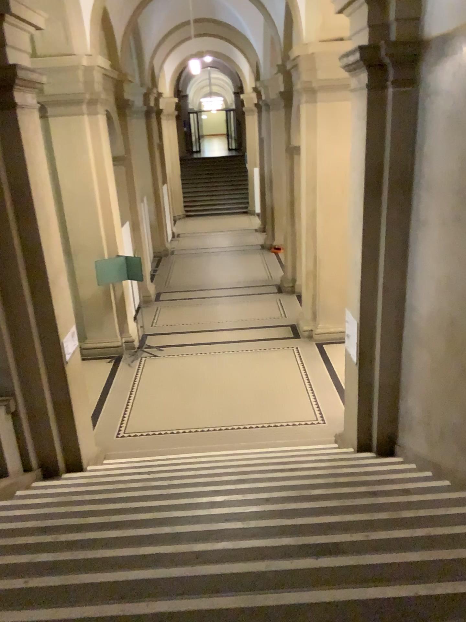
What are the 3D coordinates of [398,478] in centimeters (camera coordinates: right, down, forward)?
(125, 131, 387)

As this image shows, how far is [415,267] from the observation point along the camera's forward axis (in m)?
4.23

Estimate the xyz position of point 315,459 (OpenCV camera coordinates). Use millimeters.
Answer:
(780, 1446, 4801)

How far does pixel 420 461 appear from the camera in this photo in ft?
14.0

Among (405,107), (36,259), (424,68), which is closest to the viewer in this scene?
(424,68)

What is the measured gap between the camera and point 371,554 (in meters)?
2.49

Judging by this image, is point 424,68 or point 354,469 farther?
point 354,469

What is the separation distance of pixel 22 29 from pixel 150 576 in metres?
4.30

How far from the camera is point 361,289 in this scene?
4684 mm

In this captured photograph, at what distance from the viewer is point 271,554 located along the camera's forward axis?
8.24 feet

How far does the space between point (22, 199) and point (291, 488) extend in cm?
330

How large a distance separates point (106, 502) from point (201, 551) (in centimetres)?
142

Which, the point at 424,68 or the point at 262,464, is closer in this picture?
the point at 424,68

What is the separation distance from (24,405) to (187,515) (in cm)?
224

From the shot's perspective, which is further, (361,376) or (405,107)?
(361,376)

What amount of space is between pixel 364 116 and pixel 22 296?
338cm

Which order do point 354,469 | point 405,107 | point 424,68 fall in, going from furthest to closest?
point 354,469, point 405,107, point 424,68

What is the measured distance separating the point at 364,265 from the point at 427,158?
42.9 inches

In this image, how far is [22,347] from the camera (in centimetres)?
471

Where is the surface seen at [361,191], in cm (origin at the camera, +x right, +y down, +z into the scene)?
(114, -98, 451)

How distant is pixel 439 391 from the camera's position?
3.75m

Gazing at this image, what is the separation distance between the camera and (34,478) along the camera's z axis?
480cm

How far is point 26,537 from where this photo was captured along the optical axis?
10.1ft
